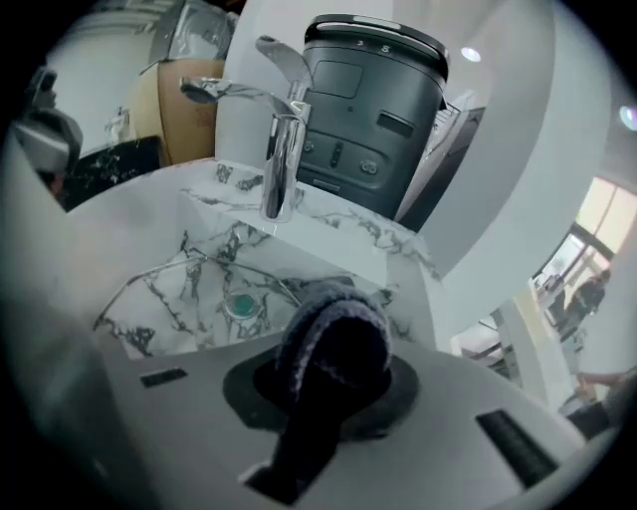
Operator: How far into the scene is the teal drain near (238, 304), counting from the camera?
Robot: 8.9 inches
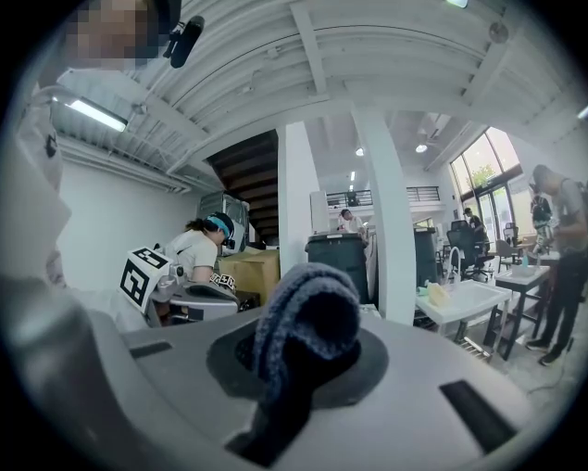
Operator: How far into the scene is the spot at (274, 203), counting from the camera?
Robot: 101.5 inches
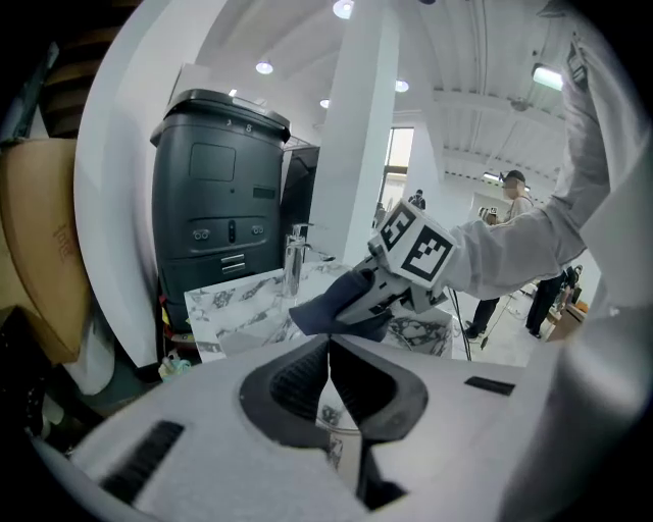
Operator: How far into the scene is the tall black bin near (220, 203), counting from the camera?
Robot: 18.6 inches
